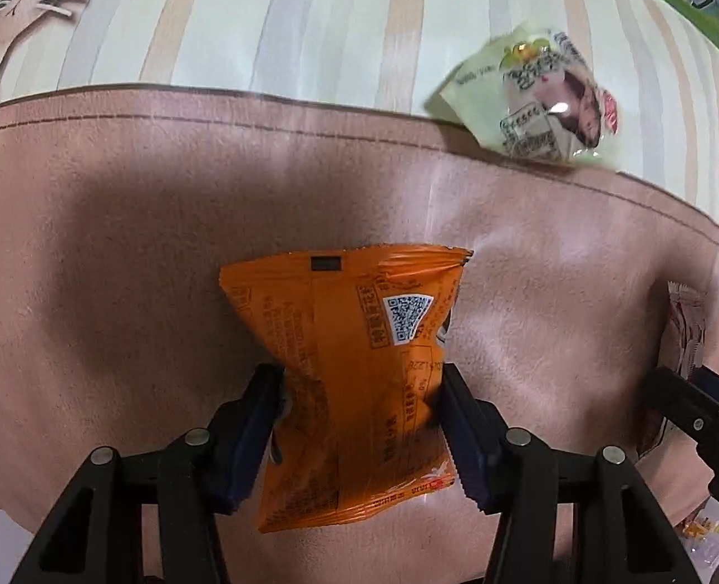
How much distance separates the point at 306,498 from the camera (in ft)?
0.31

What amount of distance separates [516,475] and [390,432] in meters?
0.04

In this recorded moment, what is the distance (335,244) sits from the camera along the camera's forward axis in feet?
0.43

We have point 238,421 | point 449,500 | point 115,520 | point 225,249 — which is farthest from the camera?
point 449,500

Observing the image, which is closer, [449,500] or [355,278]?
[355,278]

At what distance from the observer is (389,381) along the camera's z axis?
0.317ft

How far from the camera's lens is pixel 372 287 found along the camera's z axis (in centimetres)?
9.5

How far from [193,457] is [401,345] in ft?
0.20

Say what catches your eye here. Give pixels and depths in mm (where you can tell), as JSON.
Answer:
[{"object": "pink-brown mat", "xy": [102, 248]}, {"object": "pale green snack packet", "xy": [536, 97]}, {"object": "orange snack packet", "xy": [346, 381], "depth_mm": 96}]

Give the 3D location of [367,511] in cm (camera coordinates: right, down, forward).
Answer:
(0.3, 7.2, 9.8)

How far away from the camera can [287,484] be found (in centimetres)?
9.7

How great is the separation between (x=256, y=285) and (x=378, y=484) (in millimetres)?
72

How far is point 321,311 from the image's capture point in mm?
95

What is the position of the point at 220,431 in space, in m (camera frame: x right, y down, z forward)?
(-0.035, 0.035, 0.078)

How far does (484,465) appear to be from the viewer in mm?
70

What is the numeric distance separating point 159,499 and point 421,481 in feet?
0.27

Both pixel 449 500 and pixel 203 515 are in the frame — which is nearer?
pixel 203 515

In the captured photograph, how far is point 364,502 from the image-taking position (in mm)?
97
